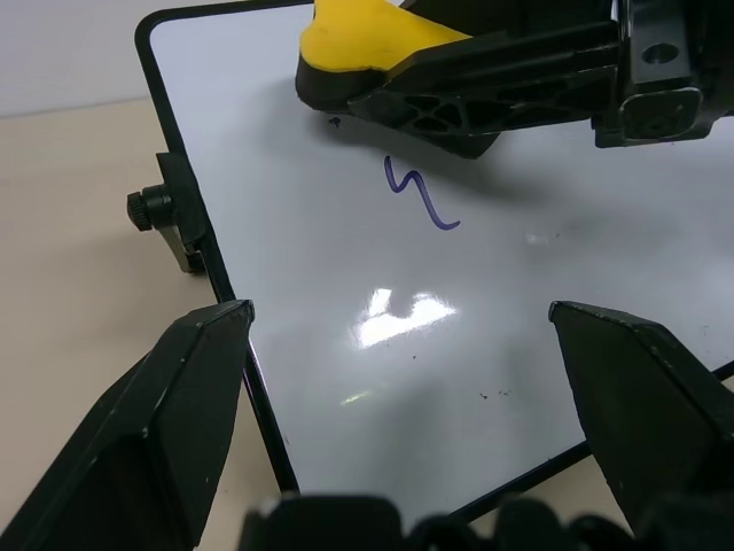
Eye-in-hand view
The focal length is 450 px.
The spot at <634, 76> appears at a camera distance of 10.4 cm.
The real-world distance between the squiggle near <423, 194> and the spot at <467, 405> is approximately 7.6 cm.
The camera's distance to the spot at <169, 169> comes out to 14.2 cm.
